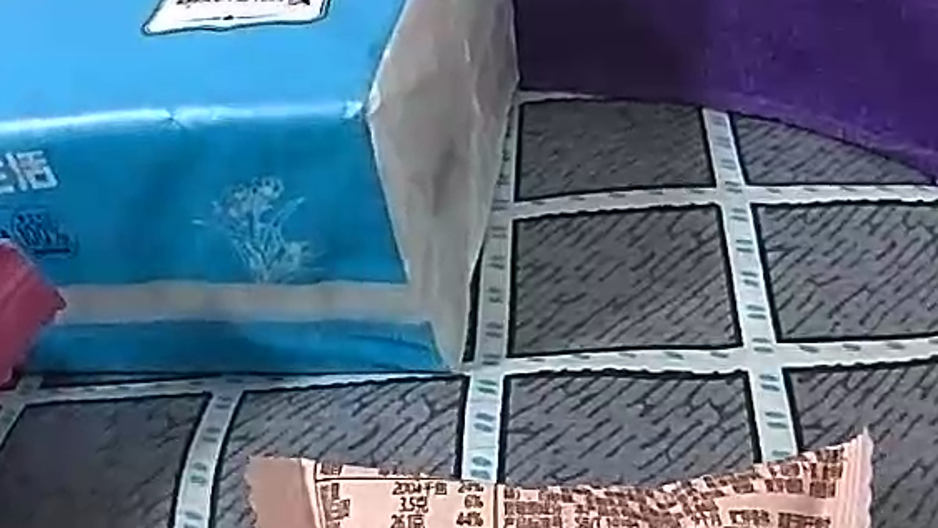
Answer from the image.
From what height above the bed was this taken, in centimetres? 11.2 cm
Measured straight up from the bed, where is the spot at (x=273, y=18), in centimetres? 5.6 cm
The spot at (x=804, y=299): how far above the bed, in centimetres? 0.0 cm
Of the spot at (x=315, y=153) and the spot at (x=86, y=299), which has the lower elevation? The spot at (x=86, y=299)
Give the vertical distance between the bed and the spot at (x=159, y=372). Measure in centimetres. 0.0 cm
